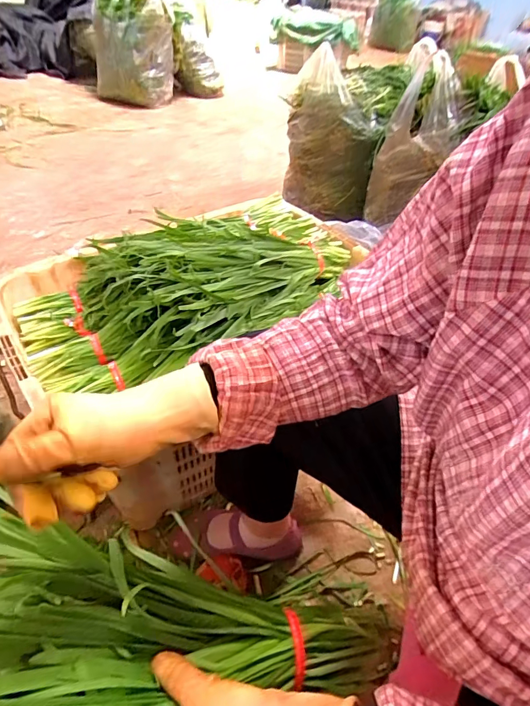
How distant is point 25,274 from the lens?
741mm

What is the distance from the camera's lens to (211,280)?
643 millimetres

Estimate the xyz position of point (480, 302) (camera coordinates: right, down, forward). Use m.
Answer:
(0.135, -0.032, 0.254)

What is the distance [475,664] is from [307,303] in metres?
0.502

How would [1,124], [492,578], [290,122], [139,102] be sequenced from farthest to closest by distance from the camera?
[139,102], [1,124], [290,122], [492,578]

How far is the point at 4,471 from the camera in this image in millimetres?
256

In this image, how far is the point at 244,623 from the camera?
37.7 centimetres

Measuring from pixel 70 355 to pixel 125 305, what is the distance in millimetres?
122

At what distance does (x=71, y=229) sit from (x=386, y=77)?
1.175 metres

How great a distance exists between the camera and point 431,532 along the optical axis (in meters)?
0.377

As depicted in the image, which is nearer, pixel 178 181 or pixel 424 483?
pixel 424 483

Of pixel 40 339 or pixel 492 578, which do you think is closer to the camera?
pixel 492 578

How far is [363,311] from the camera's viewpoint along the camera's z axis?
0.342m

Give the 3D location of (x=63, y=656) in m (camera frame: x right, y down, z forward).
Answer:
(-0.152, 0.229, 0.307)

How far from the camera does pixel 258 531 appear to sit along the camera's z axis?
0.689m

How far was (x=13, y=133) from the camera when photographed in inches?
82.71

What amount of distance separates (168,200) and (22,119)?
1241 mm

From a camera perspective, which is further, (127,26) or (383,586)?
(127,26)

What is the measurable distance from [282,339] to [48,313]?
0.556 metres

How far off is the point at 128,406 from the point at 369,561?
63.7 cm

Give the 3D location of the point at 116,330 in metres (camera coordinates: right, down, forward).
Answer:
(-0.243, -0.038, 0.666)

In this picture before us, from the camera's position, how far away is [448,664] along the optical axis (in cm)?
32.6

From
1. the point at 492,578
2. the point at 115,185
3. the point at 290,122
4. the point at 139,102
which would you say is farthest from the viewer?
the point at 139,102
